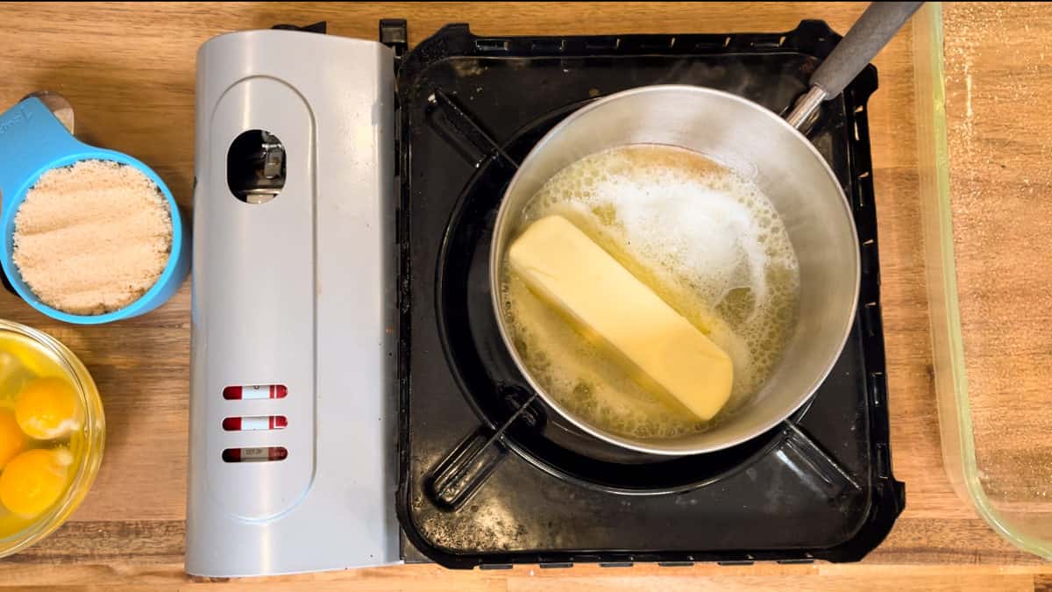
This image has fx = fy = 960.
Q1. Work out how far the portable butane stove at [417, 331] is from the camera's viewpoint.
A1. about 46.5 cm

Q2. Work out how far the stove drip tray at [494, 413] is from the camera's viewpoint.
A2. about 46.3 cm

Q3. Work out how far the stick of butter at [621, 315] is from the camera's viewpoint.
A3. about 43.2 cm

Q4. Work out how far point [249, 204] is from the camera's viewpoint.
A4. about 45.8 cm

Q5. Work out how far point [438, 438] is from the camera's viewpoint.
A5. about 45.8 cm

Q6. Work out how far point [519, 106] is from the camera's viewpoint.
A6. about 47.7 cm

